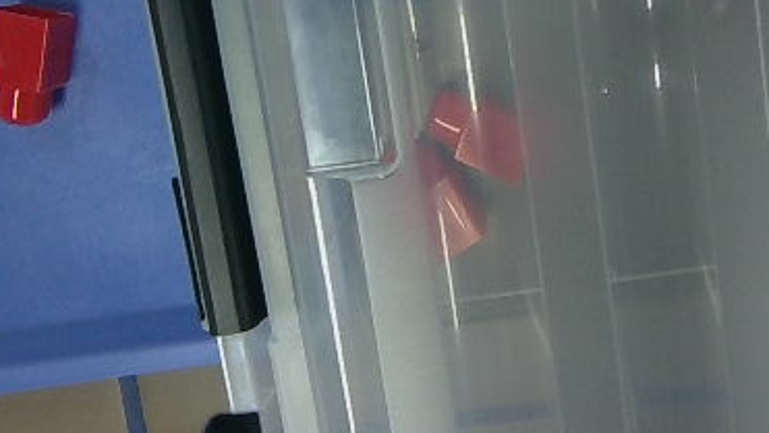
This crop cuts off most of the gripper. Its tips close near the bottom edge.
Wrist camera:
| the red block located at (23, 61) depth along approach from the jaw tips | 31.1 cm. |
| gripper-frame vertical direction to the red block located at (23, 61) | Up. |
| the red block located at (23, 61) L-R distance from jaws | Left 23.5 cm. |
